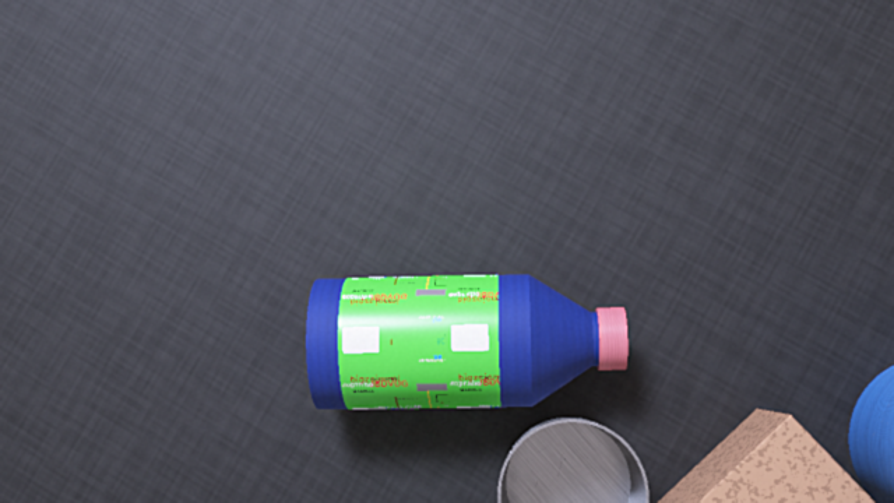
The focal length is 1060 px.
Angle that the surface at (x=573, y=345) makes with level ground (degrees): 34
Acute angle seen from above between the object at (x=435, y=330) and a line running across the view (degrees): 1
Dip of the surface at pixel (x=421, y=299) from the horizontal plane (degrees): 37
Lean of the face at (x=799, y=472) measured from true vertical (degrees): 90
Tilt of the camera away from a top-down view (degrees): 7
